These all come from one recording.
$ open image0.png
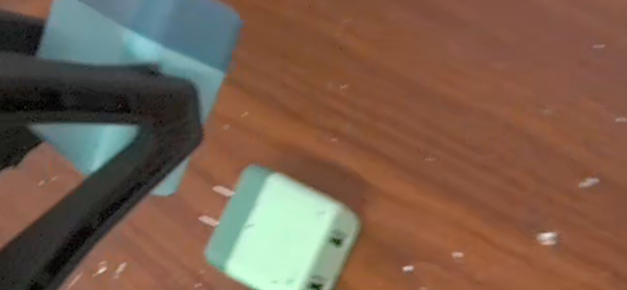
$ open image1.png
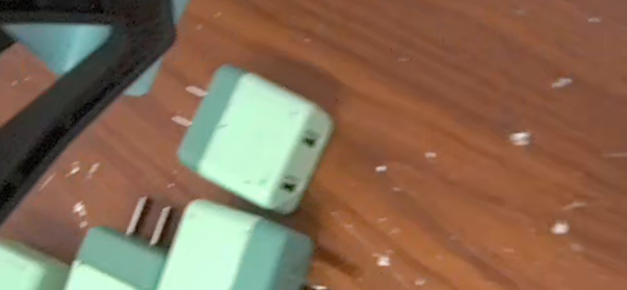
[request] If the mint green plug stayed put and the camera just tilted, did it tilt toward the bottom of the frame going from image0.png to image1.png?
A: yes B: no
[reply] A: yes
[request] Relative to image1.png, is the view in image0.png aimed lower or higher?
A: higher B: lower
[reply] A: higher
